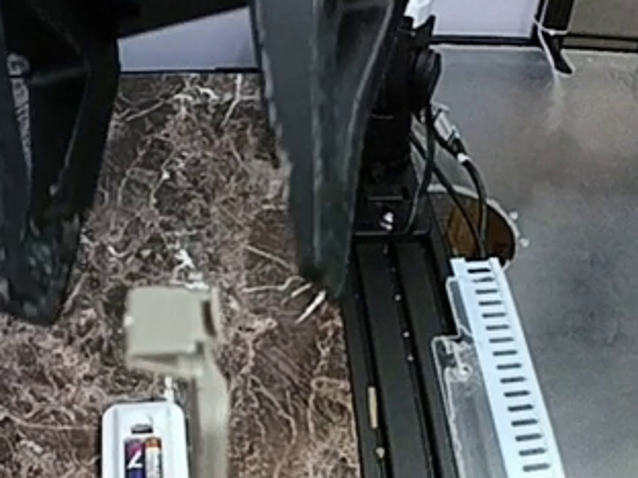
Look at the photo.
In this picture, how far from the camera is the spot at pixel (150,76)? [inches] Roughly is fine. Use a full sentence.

The spot at pixel (150,76) sits 27 in from the camera.

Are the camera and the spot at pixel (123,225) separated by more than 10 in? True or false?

true

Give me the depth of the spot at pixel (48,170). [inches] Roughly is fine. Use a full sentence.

From where the picture was taken, the spot at pixel (48,170) is about 5 in away.

